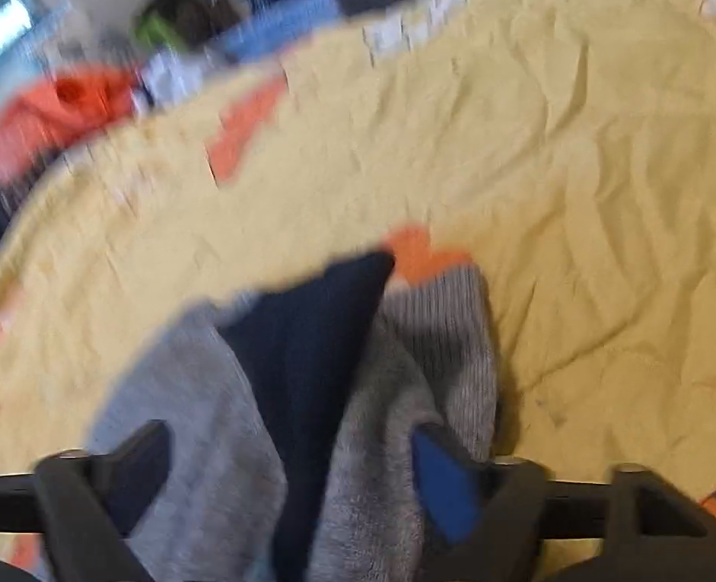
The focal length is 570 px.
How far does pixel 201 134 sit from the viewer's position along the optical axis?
0.59 meters

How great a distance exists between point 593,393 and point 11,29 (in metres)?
2.70

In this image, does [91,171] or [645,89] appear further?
[91,171]

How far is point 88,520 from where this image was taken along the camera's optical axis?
0.222ft

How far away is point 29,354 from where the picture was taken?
1.639 feet

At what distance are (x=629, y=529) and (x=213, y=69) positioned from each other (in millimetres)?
867

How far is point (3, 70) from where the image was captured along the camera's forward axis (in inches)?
77.54

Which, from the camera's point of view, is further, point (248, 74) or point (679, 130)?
point (248, 74)

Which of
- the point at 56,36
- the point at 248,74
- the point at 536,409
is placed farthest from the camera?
the point at 56,36

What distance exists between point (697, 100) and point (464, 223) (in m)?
0.14

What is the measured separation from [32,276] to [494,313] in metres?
0.63

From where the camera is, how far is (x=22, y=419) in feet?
1.38

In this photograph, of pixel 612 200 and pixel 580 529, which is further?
pixel 612 200

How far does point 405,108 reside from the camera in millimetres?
380

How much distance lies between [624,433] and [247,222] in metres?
0.31

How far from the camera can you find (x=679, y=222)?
0.656 feet

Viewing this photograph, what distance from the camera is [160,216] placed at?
50.9 cm

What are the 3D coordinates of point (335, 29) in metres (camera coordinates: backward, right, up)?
(-0.582, -0.020, 0.289)

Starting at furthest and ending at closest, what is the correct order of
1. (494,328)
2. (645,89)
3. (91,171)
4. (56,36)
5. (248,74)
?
(56,36) > (91,171) > (248,74) > (645,89) > (494,328)

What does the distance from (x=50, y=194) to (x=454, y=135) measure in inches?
25.12

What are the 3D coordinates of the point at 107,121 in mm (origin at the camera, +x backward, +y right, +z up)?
(-903, -436, 304)

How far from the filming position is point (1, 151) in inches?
40.28

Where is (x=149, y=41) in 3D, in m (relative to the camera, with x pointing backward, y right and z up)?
(-2.196, -0.887, 1.103)
